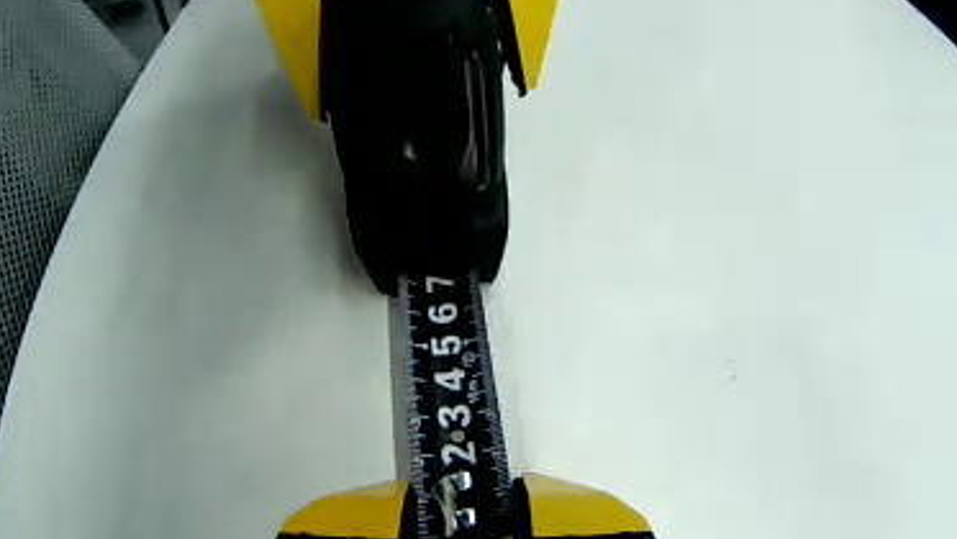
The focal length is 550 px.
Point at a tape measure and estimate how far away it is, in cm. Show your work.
Pixel: (455, 419)
Opposite edges: (406, 416), (495, 403)
Size in pixels = √((495 − 406)² + (416 − 403)²) = 90 px
Physical size ≈ 2.2 cm
Distance = focal length × physical size ÷ size in pixels = 550 × 2.2 ÷ 90 = 13.4 cm
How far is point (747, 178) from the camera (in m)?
0.187
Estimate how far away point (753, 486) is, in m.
0.118
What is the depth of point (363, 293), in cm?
16.5
